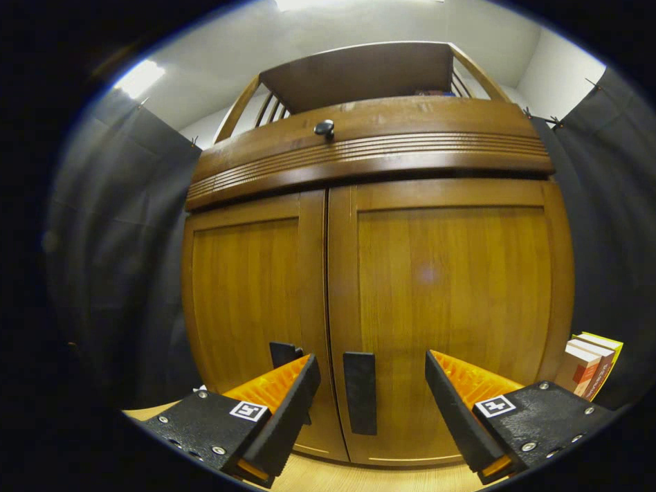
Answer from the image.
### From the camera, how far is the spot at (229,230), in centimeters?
The depth is 30.6 centimeters.

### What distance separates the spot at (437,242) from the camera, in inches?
The spot at (437,242) sits about 7.9 inches away.

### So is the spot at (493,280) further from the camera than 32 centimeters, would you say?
No

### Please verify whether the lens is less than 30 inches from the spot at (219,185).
Yes

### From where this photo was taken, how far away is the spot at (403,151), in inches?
Looks like 8.9 inches.

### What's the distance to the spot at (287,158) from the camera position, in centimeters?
Its depth is about 28.8 centimeters.

